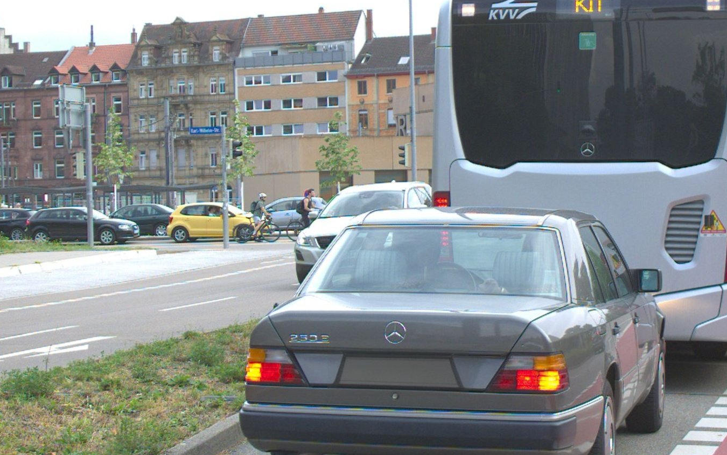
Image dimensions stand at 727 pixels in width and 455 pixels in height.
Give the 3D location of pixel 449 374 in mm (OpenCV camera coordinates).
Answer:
(388, 659, 8331)

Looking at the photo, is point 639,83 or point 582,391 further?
point 639,83

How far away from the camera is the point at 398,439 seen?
27.1ft

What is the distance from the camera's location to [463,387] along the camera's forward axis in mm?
8224

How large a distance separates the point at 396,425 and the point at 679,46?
668cm

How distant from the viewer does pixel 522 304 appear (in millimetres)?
8613

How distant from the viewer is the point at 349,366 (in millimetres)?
8412

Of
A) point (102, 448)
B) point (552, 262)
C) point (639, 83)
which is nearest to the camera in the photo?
point (552, 262)

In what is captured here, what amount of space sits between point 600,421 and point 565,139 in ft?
19.8

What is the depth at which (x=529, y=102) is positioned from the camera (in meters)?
14.3

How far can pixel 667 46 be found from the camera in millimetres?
14121

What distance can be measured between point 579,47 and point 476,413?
21.6 ft

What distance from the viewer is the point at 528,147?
1441 centimetres

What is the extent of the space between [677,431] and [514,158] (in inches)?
123

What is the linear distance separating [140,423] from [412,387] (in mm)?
3792

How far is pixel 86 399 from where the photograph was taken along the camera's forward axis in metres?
13.0

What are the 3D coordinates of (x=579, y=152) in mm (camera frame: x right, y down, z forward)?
(1664, -573, 14275)

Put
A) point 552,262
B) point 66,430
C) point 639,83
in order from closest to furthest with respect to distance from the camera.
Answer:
point 552,262 < point 66,430 < point 639,83

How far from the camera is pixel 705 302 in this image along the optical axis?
14.1m

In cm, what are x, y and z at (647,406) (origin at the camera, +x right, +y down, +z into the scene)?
(155, 97, 1010)

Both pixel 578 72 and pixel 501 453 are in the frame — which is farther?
pixel 578 72

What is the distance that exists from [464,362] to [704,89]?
6401 millimetres

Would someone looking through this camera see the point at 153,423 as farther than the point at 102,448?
Yes
